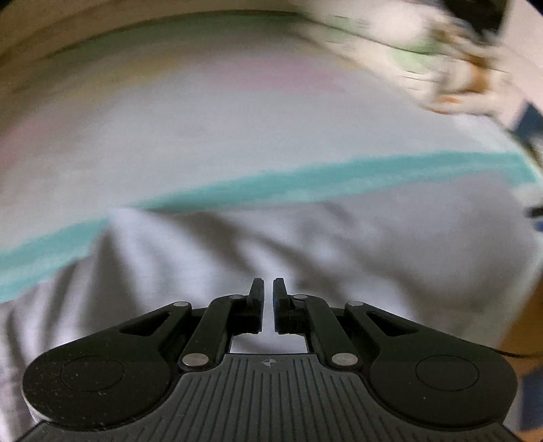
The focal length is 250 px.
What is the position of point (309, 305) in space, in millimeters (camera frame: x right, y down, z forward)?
(13, 30, 97)

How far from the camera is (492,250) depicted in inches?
10.38

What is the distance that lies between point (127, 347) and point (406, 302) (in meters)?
0.23

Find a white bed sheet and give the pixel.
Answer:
[203, 119]

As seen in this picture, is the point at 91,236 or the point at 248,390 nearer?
the point at 248,390

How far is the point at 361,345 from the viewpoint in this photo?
74mm

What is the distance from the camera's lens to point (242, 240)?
0.754 ft

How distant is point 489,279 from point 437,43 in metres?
0.49

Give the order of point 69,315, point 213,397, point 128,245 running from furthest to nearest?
point 128,245
point 69,315
point 213,397

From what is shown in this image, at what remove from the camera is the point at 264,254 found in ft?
0.74

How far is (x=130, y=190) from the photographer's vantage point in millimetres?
263

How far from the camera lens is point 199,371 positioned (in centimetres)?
5.5

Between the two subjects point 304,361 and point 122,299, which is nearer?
point 304,361

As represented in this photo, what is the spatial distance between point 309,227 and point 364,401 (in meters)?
0.21

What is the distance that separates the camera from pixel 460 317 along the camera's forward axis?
20.9 cm

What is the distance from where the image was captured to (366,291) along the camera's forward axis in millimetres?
220

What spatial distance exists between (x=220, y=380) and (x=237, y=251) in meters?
0.17

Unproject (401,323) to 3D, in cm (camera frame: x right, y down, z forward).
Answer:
(4.4, 3.2, 7.6)
